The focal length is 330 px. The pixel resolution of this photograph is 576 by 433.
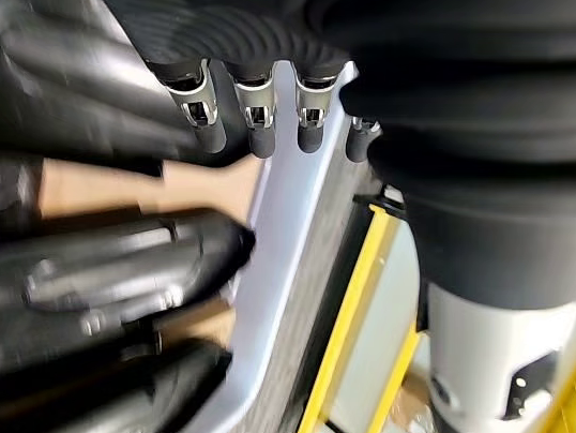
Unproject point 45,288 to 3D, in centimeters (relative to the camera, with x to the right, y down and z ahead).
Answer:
(-19.5, 5.8, 26.6)

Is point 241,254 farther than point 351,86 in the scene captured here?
Yes

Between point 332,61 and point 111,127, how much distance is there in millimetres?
252

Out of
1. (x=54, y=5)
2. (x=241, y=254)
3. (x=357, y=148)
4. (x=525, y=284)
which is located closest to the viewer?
(x=525, y=284)

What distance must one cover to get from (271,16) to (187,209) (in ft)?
1.010

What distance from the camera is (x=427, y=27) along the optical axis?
4.9cm

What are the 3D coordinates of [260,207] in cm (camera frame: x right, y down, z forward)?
(-3.7, -1.2, 44.6)

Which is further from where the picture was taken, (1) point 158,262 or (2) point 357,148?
(1) point 158,262

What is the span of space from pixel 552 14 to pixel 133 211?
13.23 inches

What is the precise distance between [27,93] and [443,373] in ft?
0.977

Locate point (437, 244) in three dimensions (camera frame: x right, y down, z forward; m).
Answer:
(0.028, 0.005, 0.065)

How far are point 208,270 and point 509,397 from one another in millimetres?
354

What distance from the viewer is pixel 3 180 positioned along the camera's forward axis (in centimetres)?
23.8

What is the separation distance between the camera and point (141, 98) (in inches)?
11.45

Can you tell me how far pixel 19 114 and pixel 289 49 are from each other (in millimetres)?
244

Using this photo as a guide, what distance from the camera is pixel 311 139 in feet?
0.560

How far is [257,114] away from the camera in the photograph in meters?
0.153

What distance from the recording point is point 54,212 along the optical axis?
271 millimetres

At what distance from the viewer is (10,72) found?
224 mm

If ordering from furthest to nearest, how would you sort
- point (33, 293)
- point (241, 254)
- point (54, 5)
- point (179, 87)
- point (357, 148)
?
point (241, 254), point (33, 293), point (54, 5), point (357, 148), point (179, 87)

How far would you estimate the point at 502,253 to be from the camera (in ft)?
0.185

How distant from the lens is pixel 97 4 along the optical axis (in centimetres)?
24.6
